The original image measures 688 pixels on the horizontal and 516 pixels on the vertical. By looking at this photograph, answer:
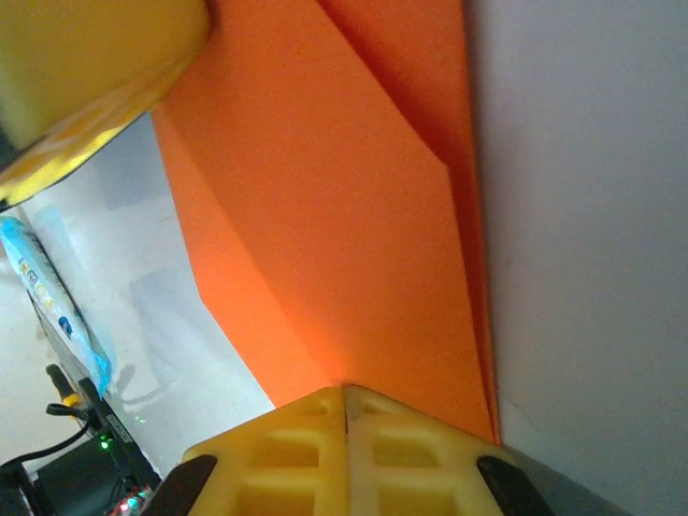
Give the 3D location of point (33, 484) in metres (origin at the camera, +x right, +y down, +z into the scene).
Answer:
(-0.254, 0.186, 0.345)

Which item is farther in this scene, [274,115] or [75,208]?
[75,208]

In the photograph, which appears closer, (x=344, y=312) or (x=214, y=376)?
(x=344, y=312)

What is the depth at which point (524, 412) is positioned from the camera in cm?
6.2

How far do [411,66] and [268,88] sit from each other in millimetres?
31

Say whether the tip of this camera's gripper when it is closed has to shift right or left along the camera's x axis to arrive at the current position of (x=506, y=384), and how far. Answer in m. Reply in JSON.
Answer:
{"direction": "right", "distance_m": 0.023}

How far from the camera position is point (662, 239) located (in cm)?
4.3

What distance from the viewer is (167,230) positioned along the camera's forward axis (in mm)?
135

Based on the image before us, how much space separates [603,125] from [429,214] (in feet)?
0.079

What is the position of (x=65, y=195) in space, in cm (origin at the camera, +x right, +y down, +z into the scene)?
(-14.5, -3.3, 21.9)

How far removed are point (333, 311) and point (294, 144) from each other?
0.034 m

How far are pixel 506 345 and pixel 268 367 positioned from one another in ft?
0.247

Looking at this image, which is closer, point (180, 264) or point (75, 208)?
point (180, 264)

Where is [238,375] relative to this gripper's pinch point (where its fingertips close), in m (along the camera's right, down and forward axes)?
(-0.035, 0.005, 0.044)

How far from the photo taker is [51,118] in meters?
0.061

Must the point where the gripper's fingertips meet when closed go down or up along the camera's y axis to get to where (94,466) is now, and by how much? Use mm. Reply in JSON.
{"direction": "down", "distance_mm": 145}

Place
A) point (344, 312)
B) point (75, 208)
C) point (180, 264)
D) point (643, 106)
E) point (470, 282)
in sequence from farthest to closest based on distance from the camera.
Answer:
point (75, 208) > point (180, 264) > point (344, 312) > point (470, 282) > point (643, 106)

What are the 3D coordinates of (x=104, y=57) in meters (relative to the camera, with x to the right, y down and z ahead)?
(-0.037, -0.031, 0.065)

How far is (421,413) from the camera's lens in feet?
0.255

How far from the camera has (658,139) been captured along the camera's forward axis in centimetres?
4.0

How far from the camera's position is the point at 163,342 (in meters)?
0.186

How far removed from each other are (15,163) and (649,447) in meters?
0.095

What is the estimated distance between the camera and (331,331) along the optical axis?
8.9cm

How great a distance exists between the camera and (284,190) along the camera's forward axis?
8.3cm

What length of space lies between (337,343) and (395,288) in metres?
0.024

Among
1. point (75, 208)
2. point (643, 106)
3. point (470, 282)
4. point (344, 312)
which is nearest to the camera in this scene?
point (643, 106)

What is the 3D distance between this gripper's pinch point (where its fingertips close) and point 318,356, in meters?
0.013
